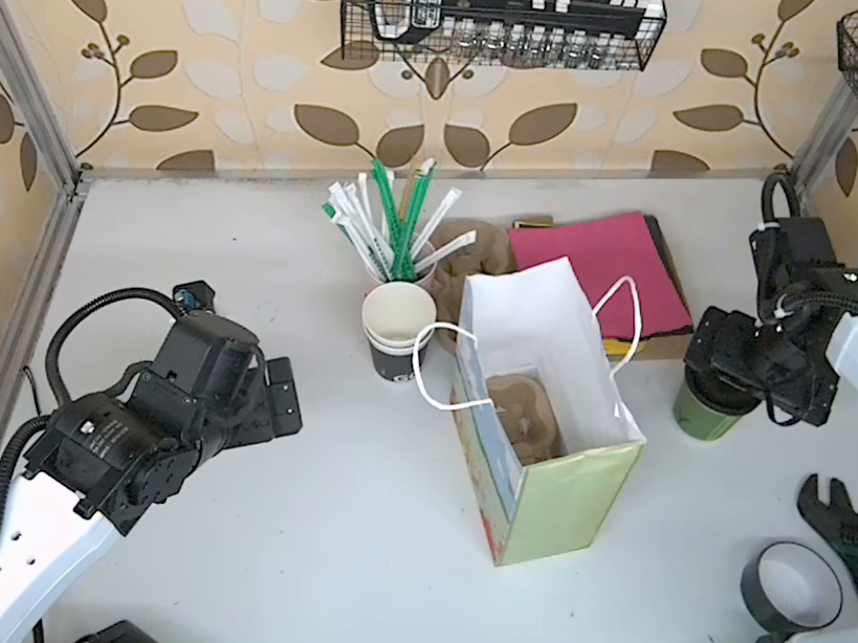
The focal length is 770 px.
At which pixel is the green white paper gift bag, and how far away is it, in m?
(550, 444), 0.900 m
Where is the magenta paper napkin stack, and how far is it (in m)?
(623, 265), 1.054 m
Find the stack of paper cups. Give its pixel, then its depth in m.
(395, 313), 0.917 m
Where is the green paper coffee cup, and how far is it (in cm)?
(701, 420), 87.8 cm
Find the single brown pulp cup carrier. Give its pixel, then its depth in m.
(521, 402), 0.955 m
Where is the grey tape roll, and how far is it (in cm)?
(786, 585), 83.6 cm
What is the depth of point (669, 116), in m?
1.17
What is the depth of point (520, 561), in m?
0.84
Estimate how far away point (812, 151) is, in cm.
119.4
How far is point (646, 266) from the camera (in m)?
1.06
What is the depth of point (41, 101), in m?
1.15
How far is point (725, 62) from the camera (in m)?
1.10
